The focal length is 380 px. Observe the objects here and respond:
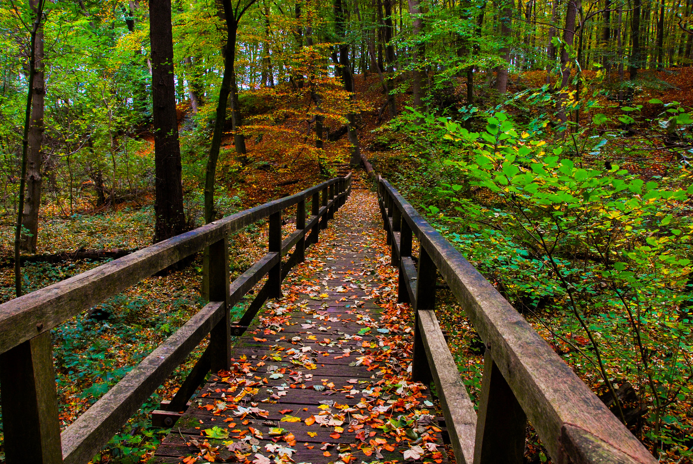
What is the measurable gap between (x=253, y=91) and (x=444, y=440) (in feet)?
47.9

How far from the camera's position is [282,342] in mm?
3627

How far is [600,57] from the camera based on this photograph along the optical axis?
23.0 metres

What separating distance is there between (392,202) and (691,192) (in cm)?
465

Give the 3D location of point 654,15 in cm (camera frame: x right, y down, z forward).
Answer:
(2632, -1852, 3269)

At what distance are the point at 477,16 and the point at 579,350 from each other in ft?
46.7

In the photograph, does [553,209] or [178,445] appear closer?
[178,445]

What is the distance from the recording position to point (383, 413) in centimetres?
260

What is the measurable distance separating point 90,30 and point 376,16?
837 inches

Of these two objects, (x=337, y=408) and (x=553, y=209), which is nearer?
(x=337, y=408)

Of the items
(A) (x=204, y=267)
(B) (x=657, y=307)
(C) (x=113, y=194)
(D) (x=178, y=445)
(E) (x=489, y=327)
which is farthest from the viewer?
(C) (x=113, y=194)

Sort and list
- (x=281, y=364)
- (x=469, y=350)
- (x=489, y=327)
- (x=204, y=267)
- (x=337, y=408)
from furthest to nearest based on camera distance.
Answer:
(x=204, y=267) > (x=469, y=350) > (x=281, y=364) > (x=337, y=408) > (x=489, y=327)

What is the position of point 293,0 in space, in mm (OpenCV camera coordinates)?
(-2205, -9575, 15836)

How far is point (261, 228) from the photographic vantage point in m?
13.0

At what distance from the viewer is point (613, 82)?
957 inches

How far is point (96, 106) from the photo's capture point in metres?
14.2

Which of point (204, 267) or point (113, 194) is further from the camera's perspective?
point (113, 194)

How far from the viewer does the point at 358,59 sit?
35.4 m

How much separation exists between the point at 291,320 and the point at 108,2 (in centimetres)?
1286

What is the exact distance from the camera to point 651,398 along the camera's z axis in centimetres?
415

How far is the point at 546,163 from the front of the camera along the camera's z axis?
9.19 feet

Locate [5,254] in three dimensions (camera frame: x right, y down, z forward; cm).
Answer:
(-798, 52, 895)

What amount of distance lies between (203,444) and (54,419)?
1.22 m
